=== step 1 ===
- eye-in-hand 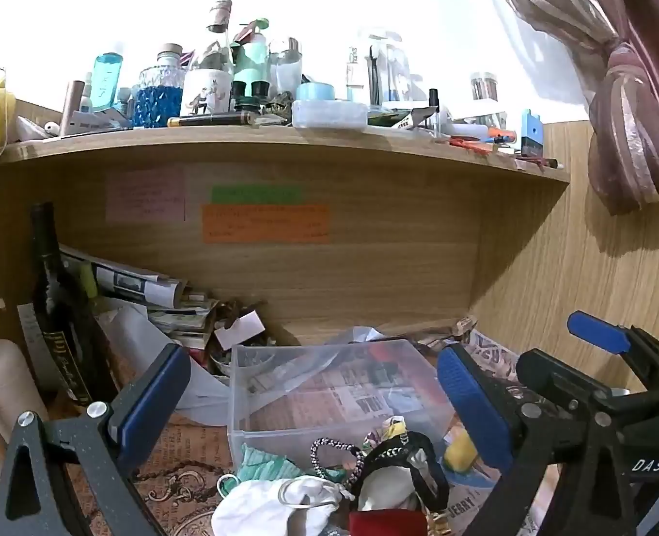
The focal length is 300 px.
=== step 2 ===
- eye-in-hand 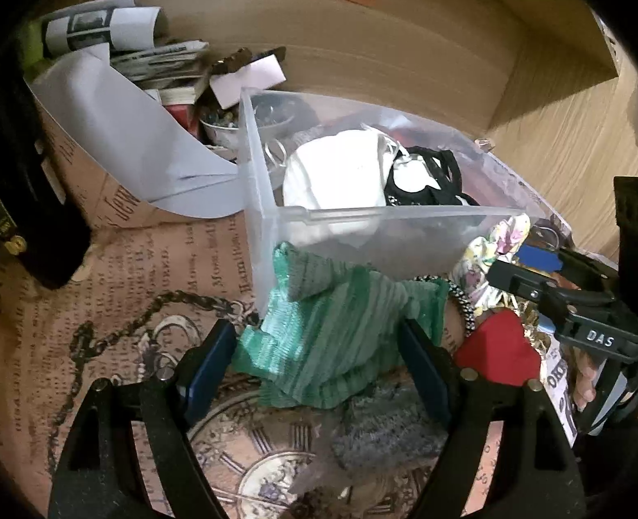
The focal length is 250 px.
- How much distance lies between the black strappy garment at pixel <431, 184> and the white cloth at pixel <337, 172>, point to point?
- Around 4.0 inches
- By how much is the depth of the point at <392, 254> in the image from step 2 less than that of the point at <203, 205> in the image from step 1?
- 12.0 inches
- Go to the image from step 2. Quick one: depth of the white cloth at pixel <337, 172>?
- Around 6.9 inches
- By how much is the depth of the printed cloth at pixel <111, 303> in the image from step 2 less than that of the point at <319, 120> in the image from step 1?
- 4.1 inches
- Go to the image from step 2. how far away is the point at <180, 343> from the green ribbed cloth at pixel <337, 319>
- Around 3.4 inches
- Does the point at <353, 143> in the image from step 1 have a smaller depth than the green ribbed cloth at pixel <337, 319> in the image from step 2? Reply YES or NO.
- NO
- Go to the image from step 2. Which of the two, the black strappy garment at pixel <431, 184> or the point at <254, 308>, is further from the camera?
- The black strappy garment at pixel <431, 184>
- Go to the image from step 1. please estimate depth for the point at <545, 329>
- Around 15.3 inches
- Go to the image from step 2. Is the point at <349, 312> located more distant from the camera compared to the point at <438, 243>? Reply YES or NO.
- NO
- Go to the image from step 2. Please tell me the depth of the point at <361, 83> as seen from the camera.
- Around 11.4 inches
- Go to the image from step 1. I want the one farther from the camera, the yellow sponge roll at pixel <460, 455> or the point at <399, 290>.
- The point at <399, 290>
